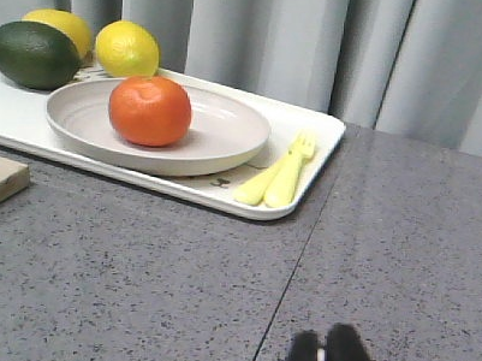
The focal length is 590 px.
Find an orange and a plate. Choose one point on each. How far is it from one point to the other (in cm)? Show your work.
Orange: at (149, 107), depth ≈ 49.6 cm
Plate: at (226, 134), depth ≈ 58.5 cm
Gap in the image plane ≈ 5.0 cm
Depth gap = 58.5 - 49.6 = 8.9 cm
Straight-line distance = sqrt(gap in the image plane^2 + depth gap^2) = sqrt(5.0^2 + 8.9^2) = 10.2 cm
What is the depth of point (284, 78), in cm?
71.1
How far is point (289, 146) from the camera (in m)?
0.599
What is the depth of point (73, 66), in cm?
61.3
